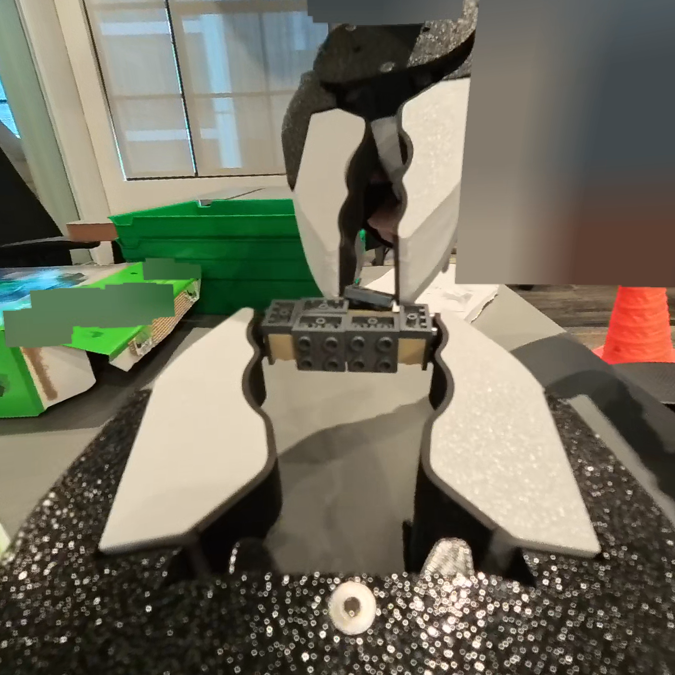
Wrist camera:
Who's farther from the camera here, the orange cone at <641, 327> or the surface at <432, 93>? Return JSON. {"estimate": "orange cone at <641, 327>"}
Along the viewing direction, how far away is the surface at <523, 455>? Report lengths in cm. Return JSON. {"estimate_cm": 7.4}
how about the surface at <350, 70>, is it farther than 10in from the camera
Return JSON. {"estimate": false}
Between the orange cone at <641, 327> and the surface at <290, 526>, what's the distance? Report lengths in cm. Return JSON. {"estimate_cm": 170.0}
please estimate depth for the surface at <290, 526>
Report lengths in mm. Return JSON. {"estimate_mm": 213}
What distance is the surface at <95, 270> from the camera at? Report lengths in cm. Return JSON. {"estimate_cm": 45.6}
